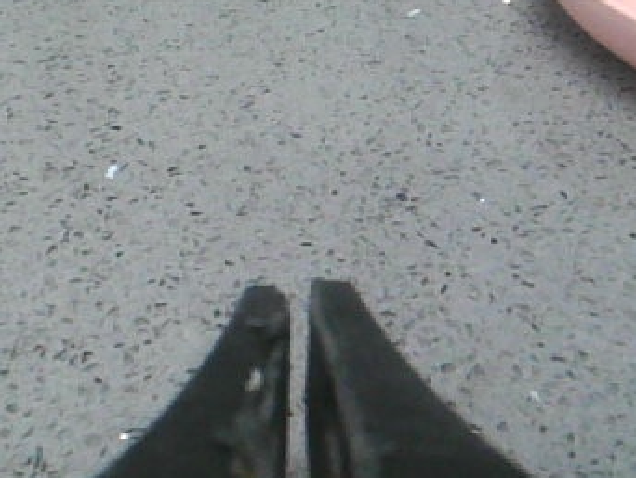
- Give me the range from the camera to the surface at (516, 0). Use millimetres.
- about 302 millimetres
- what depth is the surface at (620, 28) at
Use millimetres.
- about 241 millimetres
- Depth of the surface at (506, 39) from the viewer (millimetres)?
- about 280 millimetres
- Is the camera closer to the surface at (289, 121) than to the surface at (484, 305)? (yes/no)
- no
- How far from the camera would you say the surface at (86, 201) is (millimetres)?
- about 208 millimetres
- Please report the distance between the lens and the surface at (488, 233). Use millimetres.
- about 209 millimetres
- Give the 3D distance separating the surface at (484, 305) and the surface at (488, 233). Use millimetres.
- about 23 millimetres
